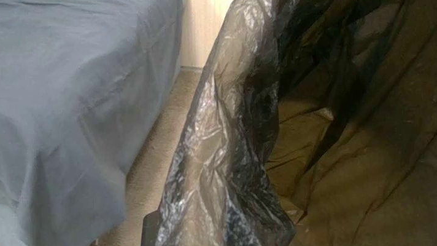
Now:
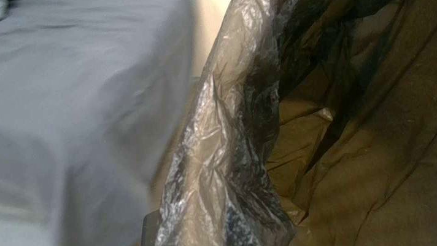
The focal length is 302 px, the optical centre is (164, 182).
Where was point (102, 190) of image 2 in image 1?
[74, 176]
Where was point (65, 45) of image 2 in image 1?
[46, 24]
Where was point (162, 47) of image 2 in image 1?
[145, 33]
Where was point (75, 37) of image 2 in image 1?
[57, 17]
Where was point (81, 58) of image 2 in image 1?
[61, 39]
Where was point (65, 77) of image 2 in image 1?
[43, 58]
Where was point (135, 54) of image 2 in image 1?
[116, 39]
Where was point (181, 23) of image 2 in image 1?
[168, 10]
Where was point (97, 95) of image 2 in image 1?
[73, 78]
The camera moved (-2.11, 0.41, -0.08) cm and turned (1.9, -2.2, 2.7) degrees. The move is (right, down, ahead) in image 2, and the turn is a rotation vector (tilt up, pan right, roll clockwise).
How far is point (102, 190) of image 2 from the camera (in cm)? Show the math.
Match in image 1: (74, 176)
Lens distortion: small
Without the rotation = (74, 176) rotated by (-1.9, 2.2, -2.7) degrees = (87, 190)
Disparity in x = 87 − 102 = -15 px
Pixels from centre = 87 − 164 = -77 px
Depth = (focal length × move right − pixels from centre × move ahead) ÷ disparity = (302 × (-2.11) − (-77) × (-0.08)) ÷ (-15) = (-637.22 − 6.16) ÷ (-15) = -643.38 ÷ (-15) = 42.9 cm
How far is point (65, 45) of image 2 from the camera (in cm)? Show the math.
Match in image 1: (46, 24)
Lens distortion: small, but non-square pixels can throw off triangulation
Estimated depth ≈ 62.3 cm
